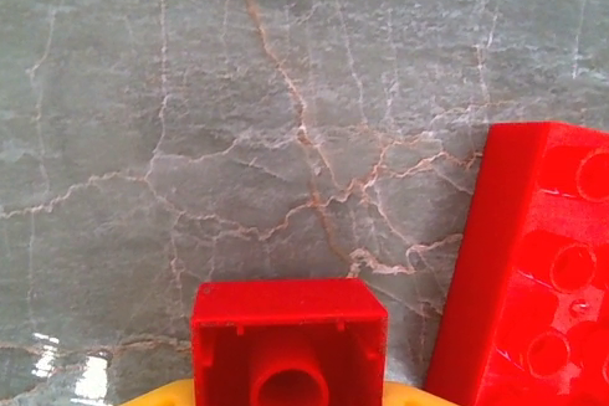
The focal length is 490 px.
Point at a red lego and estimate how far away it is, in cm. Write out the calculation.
Position in the image: (290, 351)
Edge pixels: (197, 402), (381, 401)
Apparent span = √((381 - 197)² + (402 - 401)²) = 184 px
Real span ≈ 3.0 cm
Distance = focal length × real span / apparent span = 490 × 3.0 / 184 = 8.0 cm
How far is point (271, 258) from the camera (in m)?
0.100
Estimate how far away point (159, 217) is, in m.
0.095
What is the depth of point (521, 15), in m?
0.097
